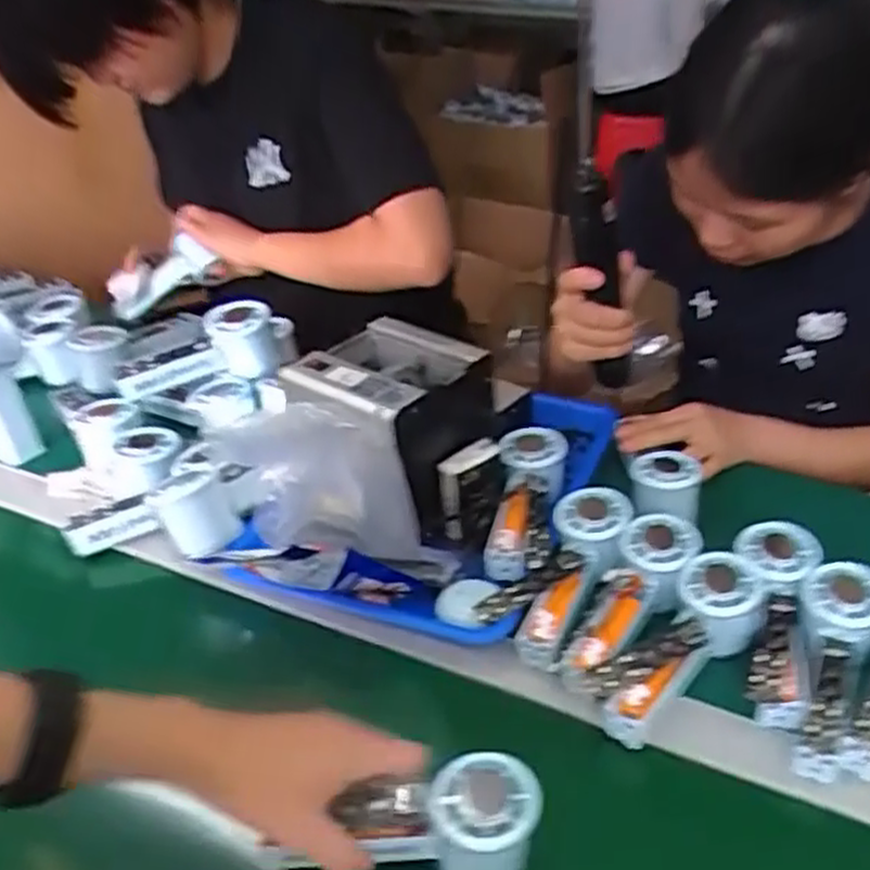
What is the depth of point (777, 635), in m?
0.583
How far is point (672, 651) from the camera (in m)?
0.571
